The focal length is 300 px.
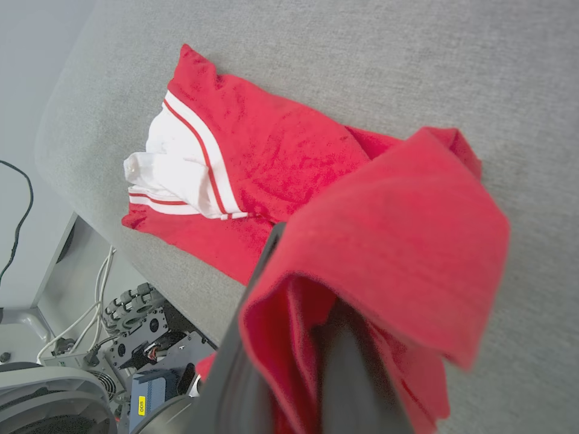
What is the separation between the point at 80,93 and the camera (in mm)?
457

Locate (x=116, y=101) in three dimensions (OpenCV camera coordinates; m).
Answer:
(-0.225, -0.151, 0.382)

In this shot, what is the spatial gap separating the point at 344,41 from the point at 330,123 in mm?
76

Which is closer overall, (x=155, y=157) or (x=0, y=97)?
(x=155, y=157)

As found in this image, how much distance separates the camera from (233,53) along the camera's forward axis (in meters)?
0.283

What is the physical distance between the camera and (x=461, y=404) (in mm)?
154

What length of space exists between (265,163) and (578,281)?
0.192 m

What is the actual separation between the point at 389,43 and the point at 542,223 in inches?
5.97

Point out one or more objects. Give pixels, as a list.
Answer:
- red cloth (393, 241)

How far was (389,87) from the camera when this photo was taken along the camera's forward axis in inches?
7.77

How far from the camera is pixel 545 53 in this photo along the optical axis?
0.157m

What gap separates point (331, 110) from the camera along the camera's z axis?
8.48 inches

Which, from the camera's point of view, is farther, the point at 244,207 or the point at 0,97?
the point at 0,97

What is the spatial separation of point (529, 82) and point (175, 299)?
305mm

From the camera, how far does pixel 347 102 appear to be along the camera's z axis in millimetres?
211

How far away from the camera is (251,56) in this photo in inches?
10.62

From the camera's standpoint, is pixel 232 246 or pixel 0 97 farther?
pixel 0 97

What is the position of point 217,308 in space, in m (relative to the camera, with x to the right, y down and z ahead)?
(-0.060, 0.076, 0.248)
